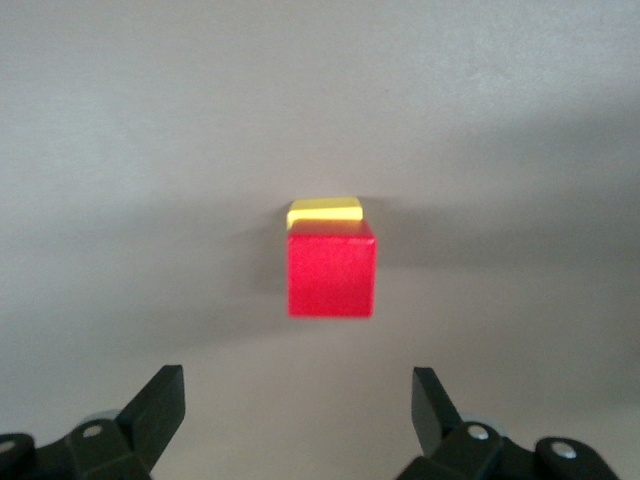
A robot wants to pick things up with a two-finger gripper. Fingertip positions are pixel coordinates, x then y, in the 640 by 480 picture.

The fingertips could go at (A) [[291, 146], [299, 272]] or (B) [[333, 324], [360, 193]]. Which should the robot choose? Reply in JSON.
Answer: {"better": "B", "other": "finger_hits_object"}

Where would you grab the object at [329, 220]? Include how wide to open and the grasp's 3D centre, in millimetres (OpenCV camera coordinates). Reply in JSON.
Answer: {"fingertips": [[275, 258], [388, 256]], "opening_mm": 71, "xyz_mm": [6, 8, 245]}

